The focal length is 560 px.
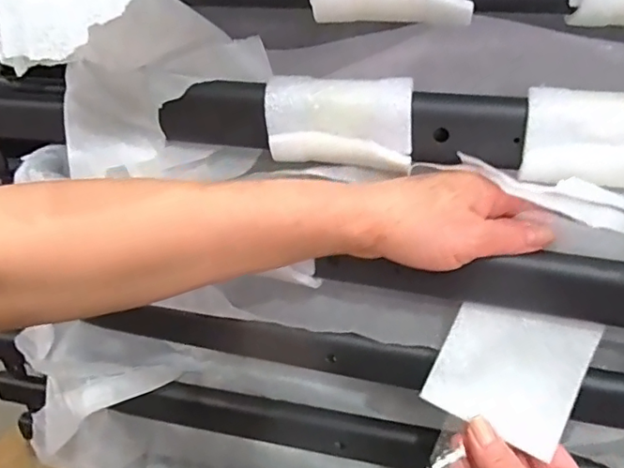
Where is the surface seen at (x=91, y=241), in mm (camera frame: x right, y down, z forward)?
(-99, 3, 256)

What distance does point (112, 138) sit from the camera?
0.368 m

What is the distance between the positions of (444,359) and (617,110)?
0.557 ft

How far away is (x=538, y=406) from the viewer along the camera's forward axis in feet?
1.059

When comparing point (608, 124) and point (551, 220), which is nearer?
point (608, 124)

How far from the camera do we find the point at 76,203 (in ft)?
0.856

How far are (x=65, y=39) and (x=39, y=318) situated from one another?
0.475 ft

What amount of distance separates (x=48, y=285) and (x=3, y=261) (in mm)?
21

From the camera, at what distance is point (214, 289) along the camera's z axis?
0.393 meters

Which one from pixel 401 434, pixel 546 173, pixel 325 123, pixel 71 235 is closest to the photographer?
pixel 71 235

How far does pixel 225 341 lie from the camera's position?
0.415 metres

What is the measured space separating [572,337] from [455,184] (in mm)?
125

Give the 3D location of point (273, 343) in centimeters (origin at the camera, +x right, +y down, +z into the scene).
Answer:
(-2.7, 7.8, 40.0)

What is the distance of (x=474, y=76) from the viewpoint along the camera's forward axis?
33.7 cm

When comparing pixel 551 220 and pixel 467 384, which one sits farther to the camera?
pixel 467 384

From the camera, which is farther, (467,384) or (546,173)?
(467,384)

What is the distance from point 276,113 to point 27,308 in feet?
0.530

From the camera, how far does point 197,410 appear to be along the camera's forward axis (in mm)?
456

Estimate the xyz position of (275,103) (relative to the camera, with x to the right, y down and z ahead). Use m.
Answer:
(-0.021, -0.074, 0.320)

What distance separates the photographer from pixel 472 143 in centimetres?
30.2

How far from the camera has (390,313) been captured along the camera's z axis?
38.1 centimetres

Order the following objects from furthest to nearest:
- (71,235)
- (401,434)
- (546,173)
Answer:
(401,434)
(546,173)
(71,235)

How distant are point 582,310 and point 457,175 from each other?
0.106 metres
